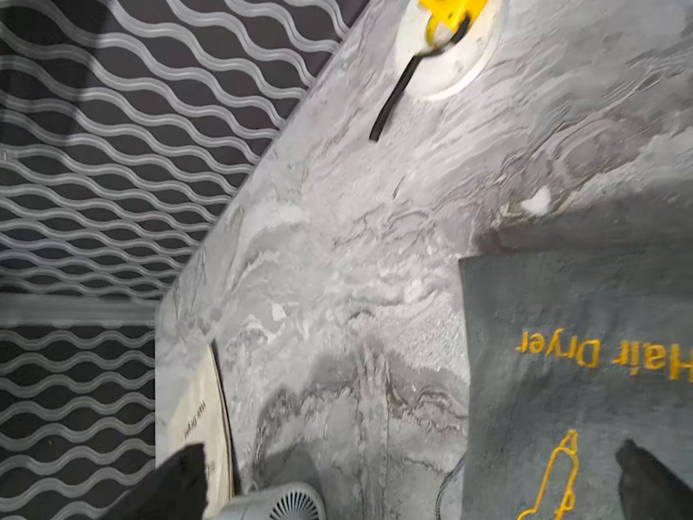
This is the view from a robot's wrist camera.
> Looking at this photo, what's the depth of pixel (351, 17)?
51.3 cm.
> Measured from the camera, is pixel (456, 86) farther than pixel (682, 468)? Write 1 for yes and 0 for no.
1
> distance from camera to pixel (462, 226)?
32.4 cm.
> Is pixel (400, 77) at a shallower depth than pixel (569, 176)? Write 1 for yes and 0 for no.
0
